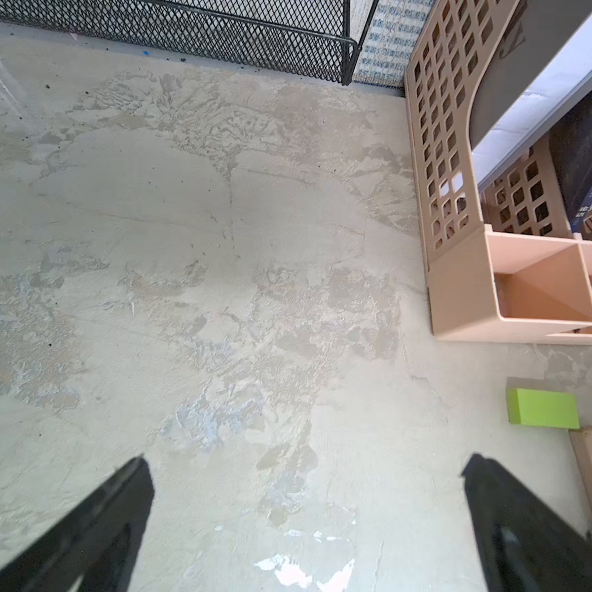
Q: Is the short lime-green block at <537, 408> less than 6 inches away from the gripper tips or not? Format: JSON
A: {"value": false}
